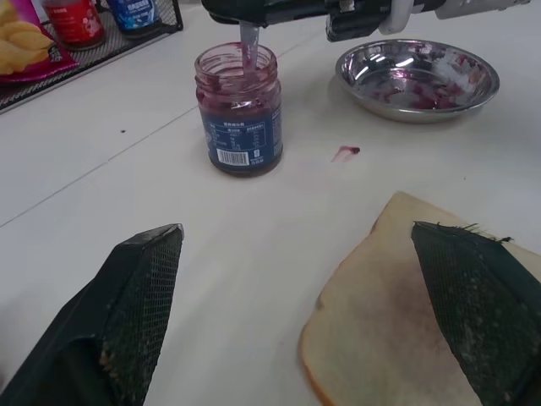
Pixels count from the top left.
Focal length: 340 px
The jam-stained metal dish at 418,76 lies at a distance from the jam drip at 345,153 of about 144 mm.
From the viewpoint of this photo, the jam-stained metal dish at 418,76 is 338 mm away.
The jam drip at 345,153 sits 271 mm from the camera.
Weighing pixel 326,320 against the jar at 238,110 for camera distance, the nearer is pixel 326,320.
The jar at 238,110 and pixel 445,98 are 215 mm apart.
